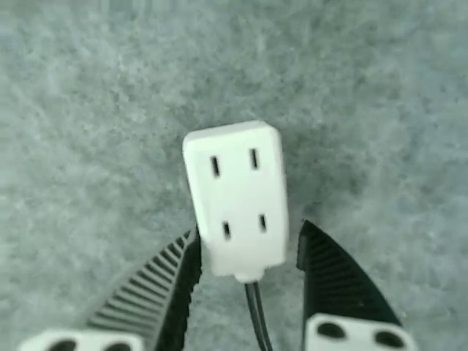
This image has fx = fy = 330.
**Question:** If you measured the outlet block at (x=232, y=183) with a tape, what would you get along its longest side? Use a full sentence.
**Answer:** Measured end to end, the outlet block at (x=232, y=183) is approximately 2.1 inches.

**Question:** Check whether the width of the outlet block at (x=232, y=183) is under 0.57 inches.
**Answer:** no

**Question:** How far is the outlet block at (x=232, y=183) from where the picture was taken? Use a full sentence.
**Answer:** In camera coordinates, the outlet block at (x=232, y=183) has a depth of 3.9 inches.

